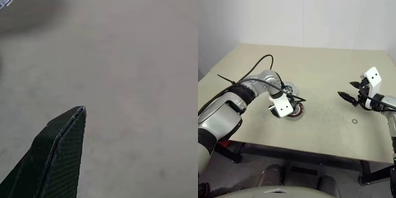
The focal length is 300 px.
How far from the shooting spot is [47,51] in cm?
23.8

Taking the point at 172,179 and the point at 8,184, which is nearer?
the point at 8,184

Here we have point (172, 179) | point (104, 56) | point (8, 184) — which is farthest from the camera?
point (104, 56)

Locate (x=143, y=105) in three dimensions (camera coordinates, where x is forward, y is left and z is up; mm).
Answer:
(207, -31, -4)

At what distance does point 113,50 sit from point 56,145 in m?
0.167

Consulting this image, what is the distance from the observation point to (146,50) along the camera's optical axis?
0.792ft

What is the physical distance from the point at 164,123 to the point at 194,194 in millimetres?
50

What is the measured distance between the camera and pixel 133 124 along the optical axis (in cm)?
19.7

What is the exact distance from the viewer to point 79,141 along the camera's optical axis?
3.95 inches

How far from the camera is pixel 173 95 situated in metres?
0.212

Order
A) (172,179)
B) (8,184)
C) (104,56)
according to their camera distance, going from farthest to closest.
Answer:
(104,56) > (172,179) > (8,184)

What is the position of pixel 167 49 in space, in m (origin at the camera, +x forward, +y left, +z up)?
(0.239, -0.056, 0.040)

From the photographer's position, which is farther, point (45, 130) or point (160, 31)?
point (160, 31)

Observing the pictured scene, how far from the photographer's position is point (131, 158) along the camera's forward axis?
0.599 ft

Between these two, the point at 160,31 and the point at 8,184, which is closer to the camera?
the point at 8,184

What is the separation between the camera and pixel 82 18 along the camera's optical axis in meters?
0.264

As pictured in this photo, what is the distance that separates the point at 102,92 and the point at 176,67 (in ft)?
0.201

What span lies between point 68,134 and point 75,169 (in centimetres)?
1.3

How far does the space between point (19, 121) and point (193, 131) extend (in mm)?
110

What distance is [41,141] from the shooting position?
0.276 ft

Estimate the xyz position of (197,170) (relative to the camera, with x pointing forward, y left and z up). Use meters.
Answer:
(0.173, -0.057, -0.042)

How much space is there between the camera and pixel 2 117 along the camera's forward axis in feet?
0.665
